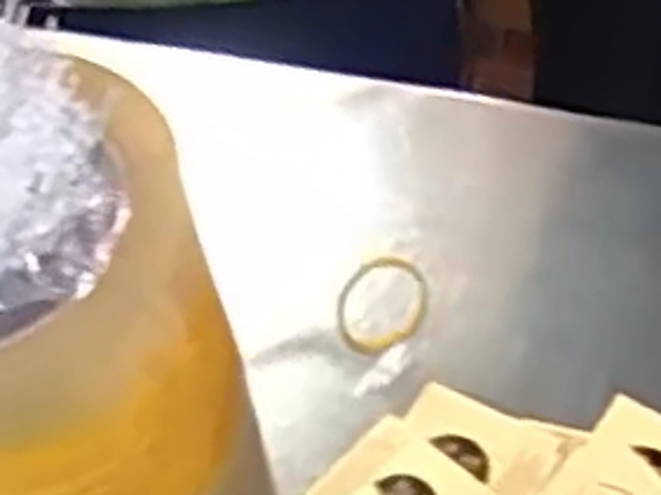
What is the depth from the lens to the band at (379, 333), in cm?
42.3
